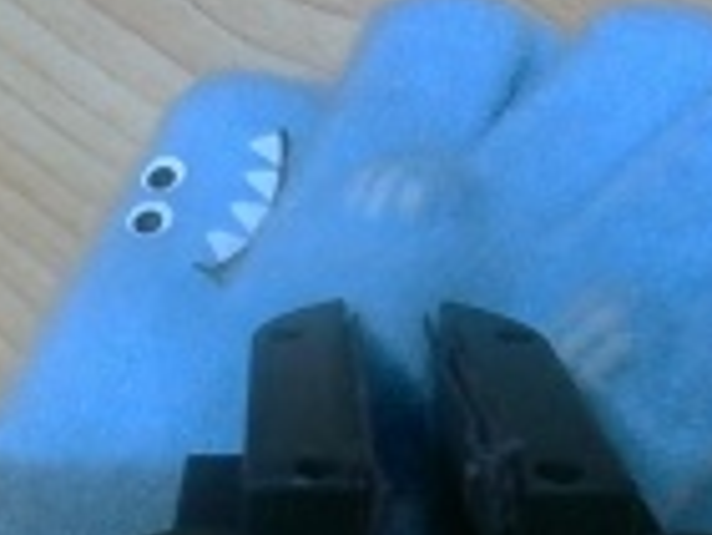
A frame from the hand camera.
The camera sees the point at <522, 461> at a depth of 2.9 inches.
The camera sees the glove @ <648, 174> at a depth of 4.1 inches.
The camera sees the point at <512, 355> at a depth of 3.5 inches.
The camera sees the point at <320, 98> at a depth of 5.0 inches.
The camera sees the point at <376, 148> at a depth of 4.3 inches.
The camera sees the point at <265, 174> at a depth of 4.5 inches.
